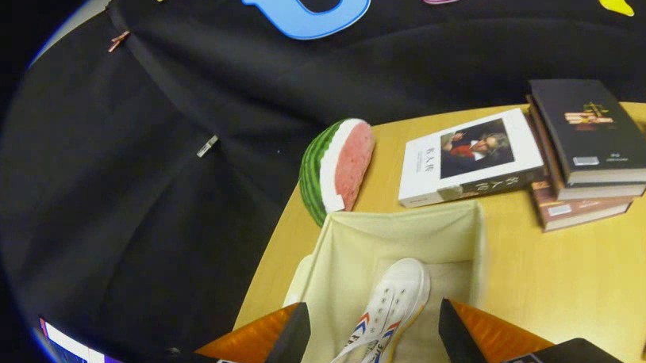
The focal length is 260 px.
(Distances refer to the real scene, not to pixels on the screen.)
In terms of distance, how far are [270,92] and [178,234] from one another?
0.658 m

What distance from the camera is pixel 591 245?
21.7 centimetres

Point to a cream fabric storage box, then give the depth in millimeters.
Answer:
[451,230], 258 millimeters

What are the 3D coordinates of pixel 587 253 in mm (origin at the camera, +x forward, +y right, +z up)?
(216, 379, -112)

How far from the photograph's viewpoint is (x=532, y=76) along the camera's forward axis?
1.576 feet

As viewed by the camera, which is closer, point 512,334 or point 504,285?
point 512,334

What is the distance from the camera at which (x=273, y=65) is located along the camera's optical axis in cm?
75.2

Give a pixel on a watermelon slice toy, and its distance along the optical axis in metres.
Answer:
[336,166], 0.529 metres

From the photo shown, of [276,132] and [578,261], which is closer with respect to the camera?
[578,261]

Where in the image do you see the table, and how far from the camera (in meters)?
(574, 281), 0.207 meters

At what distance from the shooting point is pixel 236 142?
1.030 meters

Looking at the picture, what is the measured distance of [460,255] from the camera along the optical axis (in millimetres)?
311

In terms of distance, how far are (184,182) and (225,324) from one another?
0.645m

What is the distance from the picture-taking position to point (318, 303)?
0.970 ft

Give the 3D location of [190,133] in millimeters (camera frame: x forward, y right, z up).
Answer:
(941, -543, 228)

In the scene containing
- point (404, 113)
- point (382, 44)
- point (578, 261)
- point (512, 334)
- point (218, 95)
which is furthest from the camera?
point (218, 95)

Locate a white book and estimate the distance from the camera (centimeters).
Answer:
(467, 156), 41.3 centimeters

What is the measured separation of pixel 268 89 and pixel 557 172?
2.748 ft

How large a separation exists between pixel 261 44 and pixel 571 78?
0.910m

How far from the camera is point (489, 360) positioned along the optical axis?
0.060 meters

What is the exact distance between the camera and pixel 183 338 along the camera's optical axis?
0.698 m
